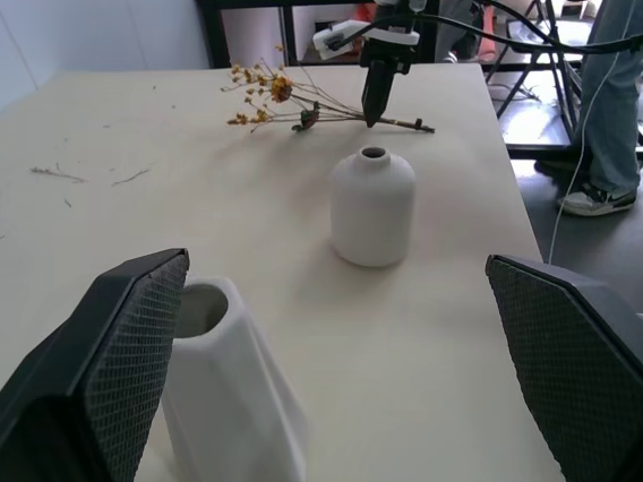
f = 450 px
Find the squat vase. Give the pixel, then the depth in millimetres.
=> <373, 208>, 335mm
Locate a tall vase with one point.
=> <229, 416>
